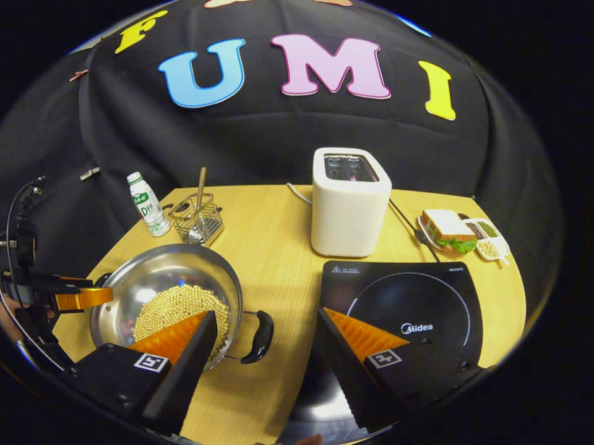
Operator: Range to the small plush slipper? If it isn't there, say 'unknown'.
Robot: unknown
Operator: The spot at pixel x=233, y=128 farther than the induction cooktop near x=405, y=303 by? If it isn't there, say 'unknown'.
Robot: Close to 36.1 centimeters.
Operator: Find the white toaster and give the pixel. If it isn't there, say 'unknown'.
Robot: x=350, y=201
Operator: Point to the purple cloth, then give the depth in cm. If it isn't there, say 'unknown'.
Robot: unknown
